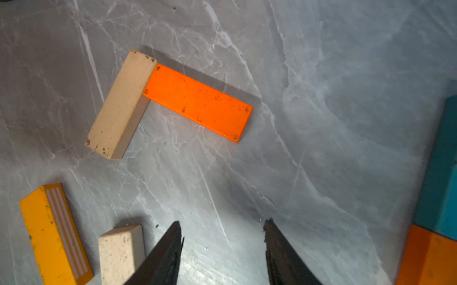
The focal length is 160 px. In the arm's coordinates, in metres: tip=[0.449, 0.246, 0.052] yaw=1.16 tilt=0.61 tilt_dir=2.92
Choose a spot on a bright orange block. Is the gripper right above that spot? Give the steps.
Bright orange block: at (197, 100)
Going straight down, the gripper lands at: (230, 212)
Offset right in the image ≈ -0.025 m
Offset up in the image ≈ 0.083 m
Image right, in the arm's axes = (cos(yaw), sin(yaw)) = (cos(1.16), sin(1.16)) = (0.399, 0.917)
Image up, in the arm's axes = (-sin(yaw), cos(yaw)) = (-0.917, 0.399)
Move = offset right × image right + offset up × image up = -0.025 × (0.399, 0.917) + 0.083 × (-0.917, 0.399) = (-0.086, 0.010) m
New position = tip + move = (0.449, 0.246) + (-0.086, 0.010) = (0.363, 0.256) m
Distance to move = √((-0.086)² + 0.010²) = 0.087 m
Lined up (within 0.02 m)? 0.087 ≥ 0.02, so no
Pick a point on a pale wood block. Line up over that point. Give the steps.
Pale wood block: at (121, 103)
Going straight down, the gripper lands at: (230, 212)
Offset right in the image ≈ -0.091 m
Offset up in the image ≈ 0.084 m
Image right, in the arm's axes = (cos(yaw), sin(yaw)) = (cos(1.16), sin(1.16)) = (0.399, 0.917)
Image up, in the arm's axes = (-sin(yaw), cos(yaw)) = (-0.917, 0.399)
Move = offset right × image right + offset up × image up = -0.091 × (0.399, 0.917) + 0.084 × (-0.917, 0.399) = (-0.113, -0.050) m
New position = tip + move = (0.449, 0.246) + (-0.113, -0.050) = (0.336, 0.196) m
Distance to move = √((-0.113)² + (-0.050)²) = 0.124 m
Lined up before the move (within 0.02 m)? 0.124 ≥ 0.02, so no
